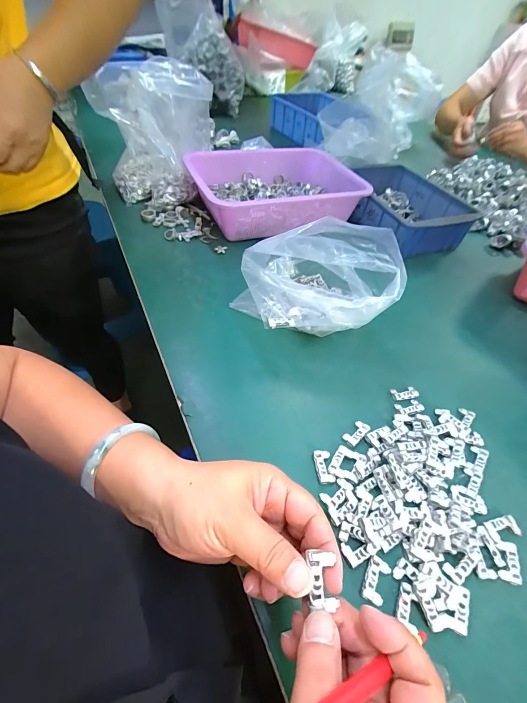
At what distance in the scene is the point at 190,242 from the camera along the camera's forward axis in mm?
539

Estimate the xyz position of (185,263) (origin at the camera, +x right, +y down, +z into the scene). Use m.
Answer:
(-0.120, -0.136, 0.492)

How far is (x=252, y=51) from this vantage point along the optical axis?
1.248 meters

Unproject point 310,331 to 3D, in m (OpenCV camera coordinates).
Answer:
(0.060, -0.025, 0.403)

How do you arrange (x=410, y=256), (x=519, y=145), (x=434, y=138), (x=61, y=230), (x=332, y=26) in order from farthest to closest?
(x=332, y=26) > (x=434, y=138) > (x=519, y=145) > (x=410, y=256) > (x=61, y=230)

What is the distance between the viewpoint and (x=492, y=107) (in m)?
1.010

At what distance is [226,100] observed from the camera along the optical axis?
1029 millimetres

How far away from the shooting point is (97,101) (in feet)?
1.804

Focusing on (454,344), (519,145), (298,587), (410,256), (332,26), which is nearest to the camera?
(298,587)

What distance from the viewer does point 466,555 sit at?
25.7 cm

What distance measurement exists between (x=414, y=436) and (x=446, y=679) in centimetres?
17.6

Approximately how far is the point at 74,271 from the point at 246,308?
12.19 inches

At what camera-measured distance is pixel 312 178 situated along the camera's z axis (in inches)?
26.78

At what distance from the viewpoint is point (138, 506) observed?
205 millimetres

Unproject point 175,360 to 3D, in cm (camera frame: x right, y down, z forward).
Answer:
(-10.3, 1.0, 37.2)

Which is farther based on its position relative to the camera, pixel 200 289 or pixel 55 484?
pixel 200 289

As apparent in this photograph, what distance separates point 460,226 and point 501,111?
2.546 ft

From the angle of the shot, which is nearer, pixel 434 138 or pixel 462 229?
pixel 462 229

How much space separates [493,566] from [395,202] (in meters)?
0.626

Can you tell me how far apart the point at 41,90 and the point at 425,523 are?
598 mm

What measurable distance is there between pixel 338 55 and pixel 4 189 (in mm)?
1582

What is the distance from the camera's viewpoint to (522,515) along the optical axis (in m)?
0.291

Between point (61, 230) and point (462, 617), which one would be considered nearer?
point (462, 617)
